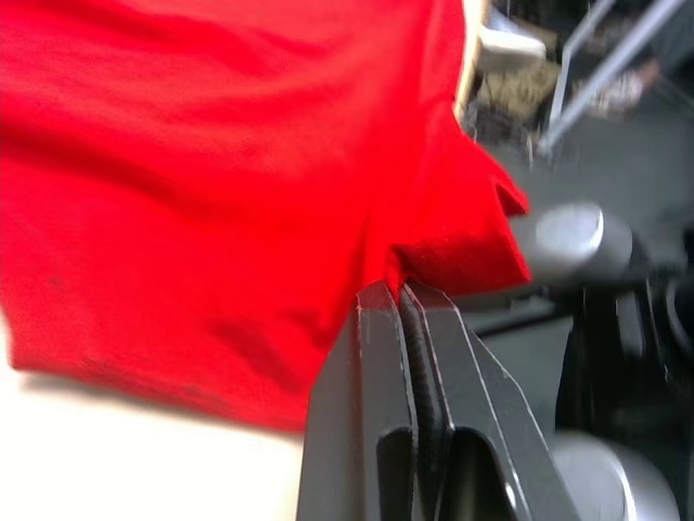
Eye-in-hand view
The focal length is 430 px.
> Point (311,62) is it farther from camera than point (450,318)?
yes
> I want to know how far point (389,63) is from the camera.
approximately 23.5 centimetres
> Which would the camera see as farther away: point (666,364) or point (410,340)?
point (666,364)
